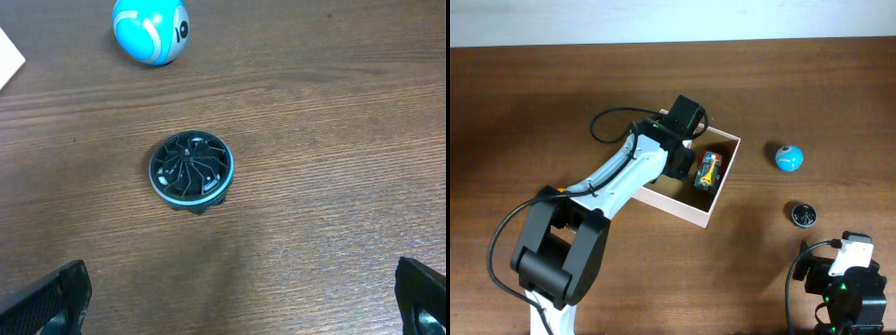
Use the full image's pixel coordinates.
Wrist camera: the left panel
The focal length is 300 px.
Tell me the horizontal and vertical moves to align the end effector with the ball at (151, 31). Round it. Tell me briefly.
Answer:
That's 6 centimetres to the left and 7 centimetres up.
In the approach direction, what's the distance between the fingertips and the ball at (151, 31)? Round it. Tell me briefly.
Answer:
Around 17 centimetres forward.
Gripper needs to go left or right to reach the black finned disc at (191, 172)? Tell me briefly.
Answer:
From what I can see, left.
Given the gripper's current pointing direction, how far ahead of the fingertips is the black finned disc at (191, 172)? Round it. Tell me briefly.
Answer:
Roughly 9 centimetres ahead of the tips.
